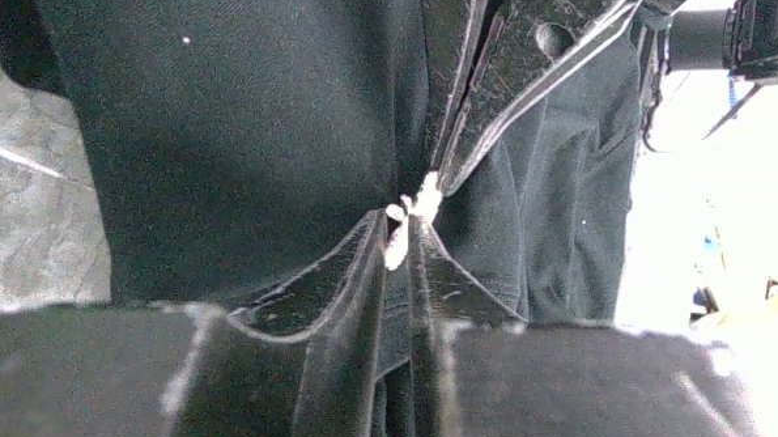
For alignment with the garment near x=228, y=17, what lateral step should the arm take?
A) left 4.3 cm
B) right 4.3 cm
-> A)
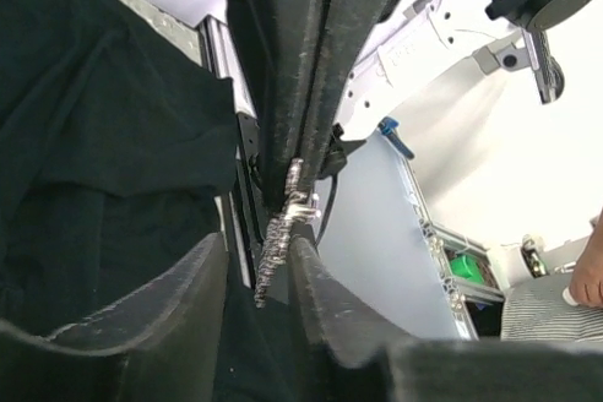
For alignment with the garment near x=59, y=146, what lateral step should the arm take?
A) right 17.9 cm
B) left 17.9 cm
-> B)
